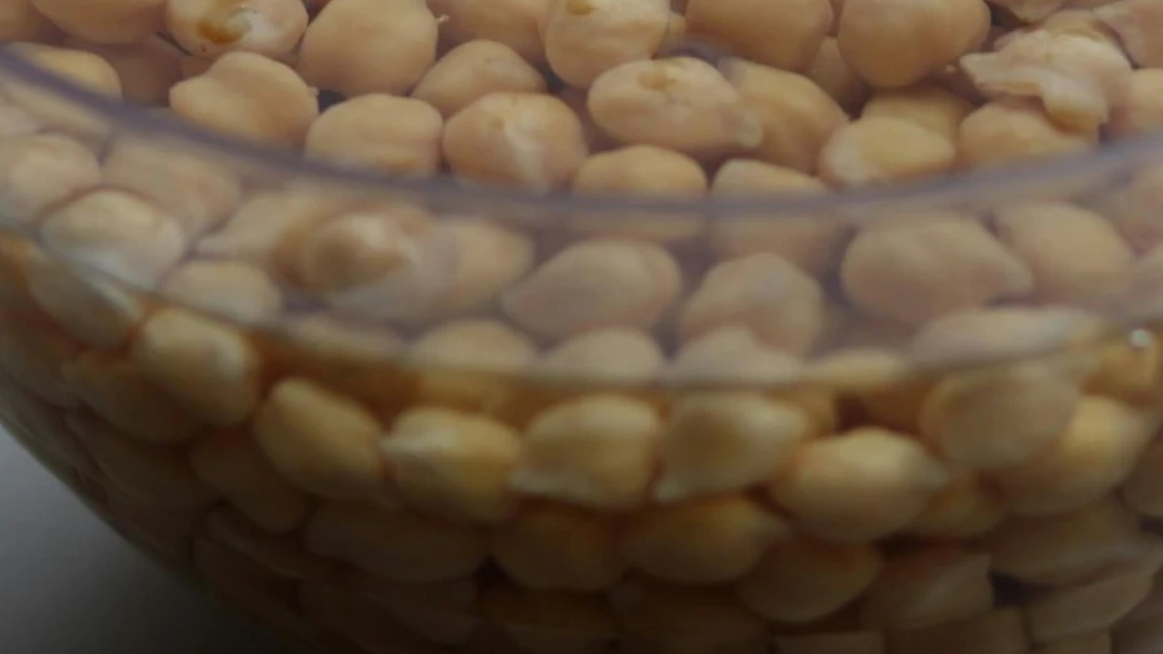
<question>What's the depth of the pale beige bean at (929, 268) in this frame? Write numbers in words.</question>
<answer>Thirty-seven centimetres</answer>
